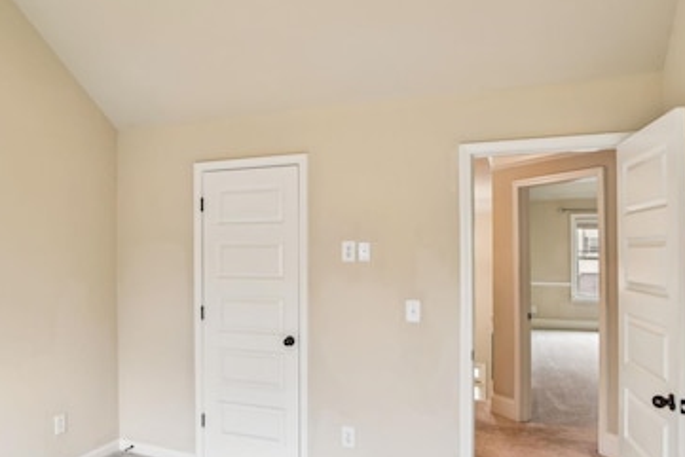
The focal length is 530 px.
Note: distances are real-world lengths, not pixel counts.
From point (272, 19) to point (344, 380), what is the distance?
2.16m

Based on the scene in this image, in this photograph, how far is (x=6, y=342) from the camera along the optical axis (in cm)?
287

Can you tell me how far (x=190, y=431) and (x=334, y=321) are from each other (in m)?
1.39

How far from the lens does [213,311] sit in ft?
11.7

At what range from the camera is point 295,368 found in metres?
3.39

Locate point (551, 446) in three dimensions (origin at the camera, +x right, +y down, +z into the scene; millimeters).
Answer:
(1600, 1724, 4331)

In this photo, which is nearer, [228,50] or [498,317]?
[228,50]

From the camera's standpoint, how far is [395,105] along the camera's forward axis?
3.26 m

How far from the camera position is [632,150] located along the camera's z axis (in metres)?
2.64

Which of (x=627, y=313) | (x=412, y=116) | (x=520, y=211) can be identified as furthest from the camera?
(x=520, y=211)

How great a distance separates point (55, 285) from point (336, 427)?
204 centimetres

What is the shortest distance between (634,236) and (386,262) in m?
1.25

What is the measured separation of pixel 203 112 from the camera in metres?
3.57

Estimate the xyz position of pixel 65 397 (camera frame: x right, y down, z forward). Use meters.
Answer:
(-1.87, 1.14, 3.28)

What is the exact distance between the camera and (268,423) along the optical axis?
344cm

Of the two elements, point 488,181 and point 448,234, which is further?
point 488,181

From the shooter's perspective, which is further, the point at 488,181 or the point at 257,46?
the point at 488,181

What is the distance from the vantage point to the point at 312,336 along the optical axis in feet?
11.0

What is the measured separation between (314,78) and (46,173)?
1.81 m

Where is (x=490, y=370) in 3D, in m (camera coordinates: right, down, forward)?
(1.41, 1.41, 5.37)

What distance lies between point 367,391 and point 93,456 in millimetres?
2028

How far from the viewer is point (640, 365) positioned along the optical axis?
2.55m

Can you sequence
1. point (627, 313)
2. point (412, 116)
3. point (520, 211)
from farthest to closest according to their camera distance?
point (520, 211) > point (412, 116) > point (627, 313)
